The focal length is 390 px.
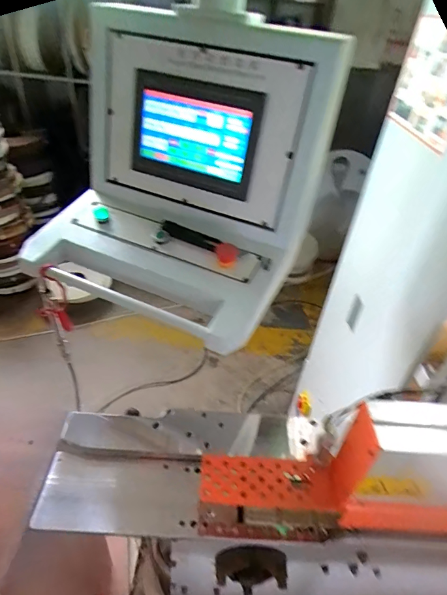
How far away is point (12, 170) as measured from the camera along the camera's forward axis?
95.51 inches

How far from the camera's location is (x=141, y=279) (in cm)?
76.5

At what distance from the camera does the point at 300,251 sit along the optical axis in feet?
9.05

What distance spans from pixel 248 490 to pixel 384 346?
46.6 centimetres

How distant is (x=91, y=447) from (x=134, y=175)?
1.820 feet

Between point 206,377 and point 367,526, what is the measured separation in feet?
4.87

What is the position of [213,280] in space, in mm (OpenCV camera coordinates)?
(-20, -33, 726)

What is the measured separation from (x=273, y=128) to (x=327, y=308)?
2.254 feet

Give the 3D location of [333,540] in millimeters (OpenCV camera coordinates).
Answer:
(191, 422, 670)

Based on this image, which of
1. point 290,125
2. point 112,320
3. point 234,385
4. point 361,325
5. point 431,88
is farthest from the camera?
point 112,320

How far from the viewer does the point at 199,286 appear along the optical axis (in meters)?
0.73

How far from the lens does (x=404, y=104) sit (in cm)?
90.0

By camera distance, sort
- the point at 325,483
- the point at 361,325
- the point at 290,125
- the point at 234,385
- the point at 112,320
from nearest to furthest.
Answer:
the point at 325,483 < the point at 290,125 < the point at 361,325 < the point at 234,385 < the point at 112,320

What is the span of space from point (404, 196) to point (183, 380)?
1547 mm

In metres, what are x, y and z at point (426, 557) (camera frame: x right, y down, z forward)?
(0.374, 0.480, 0.713)

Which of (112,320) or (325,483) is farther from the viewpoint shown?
(112,320)

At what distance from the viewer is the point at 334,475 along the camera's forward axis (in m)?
0.62

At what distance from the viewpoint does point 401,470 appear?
55.1 centimetres

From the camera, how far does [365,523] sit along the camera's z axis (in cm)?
63.8

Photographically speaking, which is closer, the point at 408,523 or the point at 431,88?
the point at 408,523

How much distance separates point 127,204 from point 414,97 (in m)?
0.68

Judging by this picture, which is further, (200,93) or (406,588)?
(406,588)

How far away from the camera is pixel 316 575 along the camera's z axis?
0.75 metres
